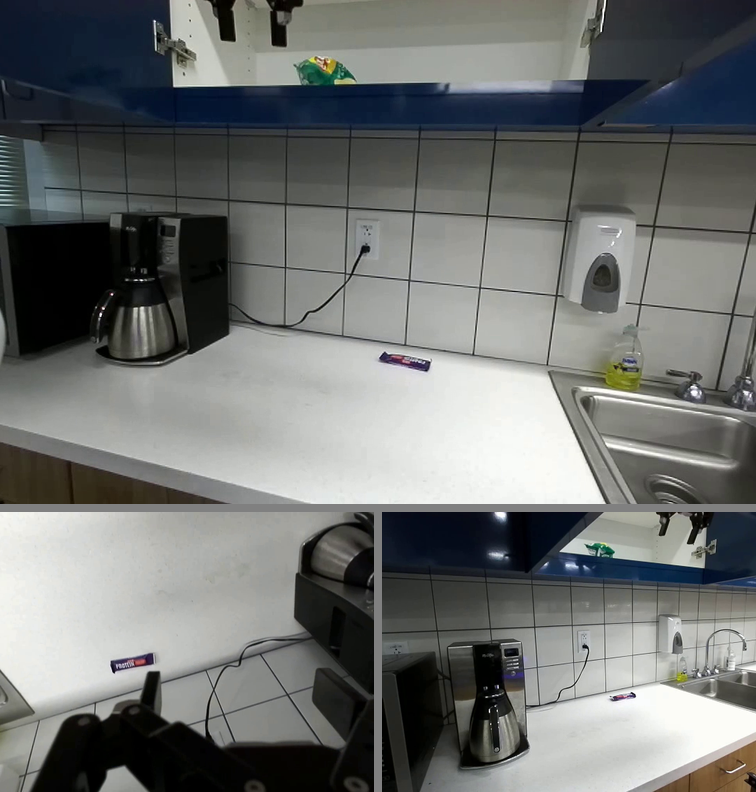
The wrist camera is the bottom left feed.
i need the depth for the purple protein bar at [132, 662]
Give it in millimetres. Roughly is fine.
Around 927 mm.
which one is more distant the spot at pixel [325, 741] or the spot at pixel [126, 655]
The spot at pixel [126, 655].
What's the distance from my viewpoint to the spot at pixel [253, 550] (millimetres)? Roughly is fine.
Around 781 mm.
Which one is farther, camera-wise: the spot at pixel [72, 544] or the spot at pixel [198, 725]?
The spot at pixel [198, 725].
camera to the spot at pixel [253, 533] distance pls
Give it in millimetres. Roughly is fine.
Around 752 mm.
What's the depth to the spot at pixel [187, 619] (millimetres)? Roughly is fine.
Around 871 mm.
